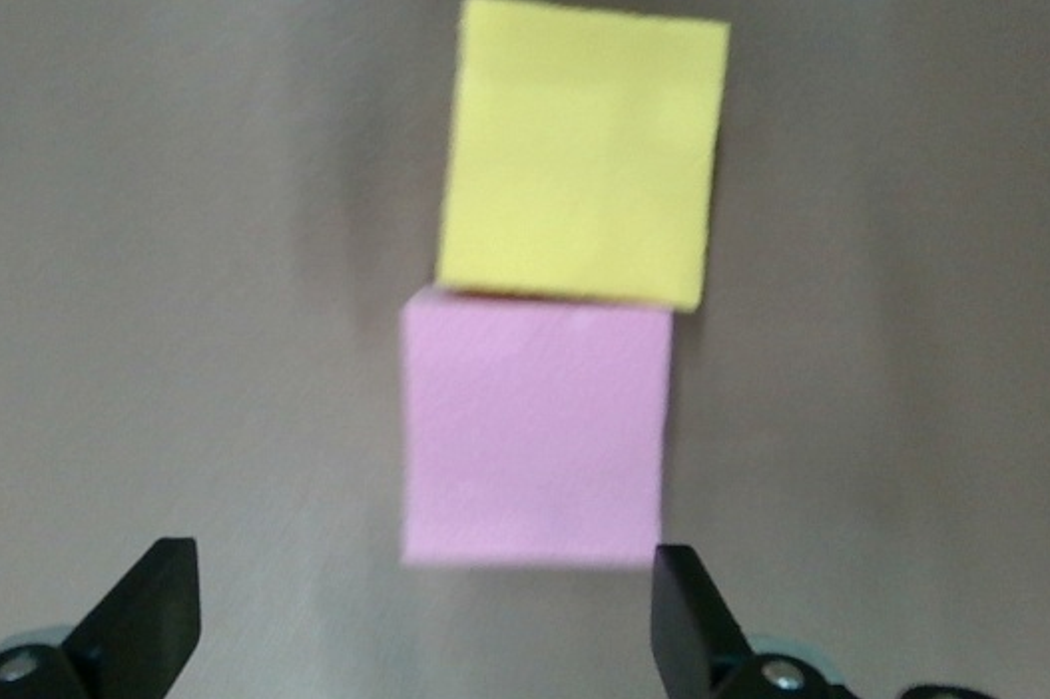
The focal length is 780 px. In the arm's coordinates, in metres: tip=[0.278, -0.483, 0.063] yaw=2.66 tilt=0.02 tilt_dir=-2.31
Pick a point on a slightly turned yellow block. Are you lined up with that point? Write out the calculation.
Slightly turned yellow block: pixel (586, 106)
Spot straight below the gripper: (431, 559)
Error right in the image ≈ 0.037 m
Error up in the image ≈ 0.102 m
Image right, in the arm's axes = (cos(yaw), sin(yaw)) = (cos(2.66), sin(2.66)) = (-0.886, 0.463)
Image up, in the arm's axes = (-sin(yaw), cos(yaw)) = (-0.463, -0.886)
Move = error right × image right + error up × image up = 0.037 × (-0.886, 0.463) + 0.102 × (-0.463, -0.886) = (-0.080, -0.073) m
Goal = tip + move = (0.278, -0.483) + (-0.080, -0.073) = (0.198, -0.556) m
Length of the move = √((-0.080)² + (-0.073)²) = 0.108 m
Lined up (within 0.02 m)? 0.108 ≥ 0.02, so no
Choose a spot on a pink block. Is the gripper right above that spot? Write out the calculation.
Pink block: pixel (534, 399)
Spot straight below the gripper: (431, 559)
Error right in the image ≈ 0.025 m
Error up in the image ≈ 0.037 m
Image right, in the arm's axes = (cos(yaw), sin(yaw)) = (cos(2.66), sin(2.66)) = (-0.886, 0.463)
Image up, in the arm's axes = (-sin(yaw), cos(yaw)) = (-0.463, -0.886)
Move = error right × image right + error up × image up = 0.025 × (-0.886, 0.463) + 0.037 × (-0.463, -0.886) = (-0.039, -0.021) m
Goal = tip + move = (0.278, -0.483) + (-0.039, -0.021) = (0.239, -0.504) m
Length of the move = √((-0.039)² + (-0.021)²) = 0.044 m
Lined up (within 0.02 m)? 0.044 ≥ 0.02, so no
